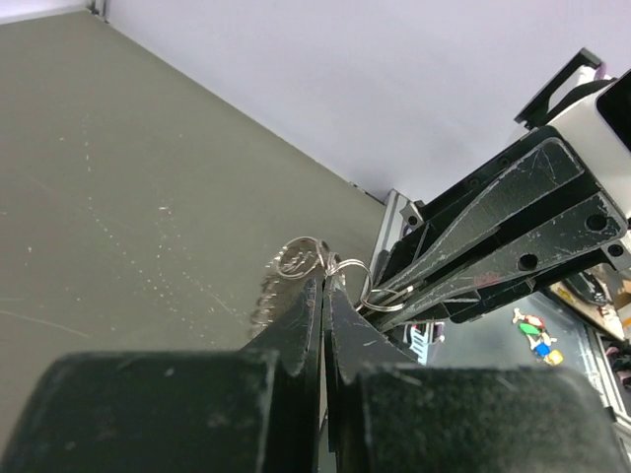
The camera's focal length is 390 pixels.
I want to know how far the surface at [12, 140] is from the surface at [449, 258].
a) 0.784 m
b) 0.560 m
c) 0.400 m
b
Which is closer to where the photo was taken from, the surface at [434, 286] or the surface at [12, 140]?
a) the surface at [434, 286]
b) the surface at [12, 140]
a
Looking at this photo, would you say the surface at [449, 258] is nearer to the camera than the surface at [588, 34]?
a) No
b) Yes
b
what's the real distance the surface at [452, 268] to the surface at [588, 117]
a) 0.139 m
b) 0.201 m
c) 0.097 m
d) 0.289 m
c
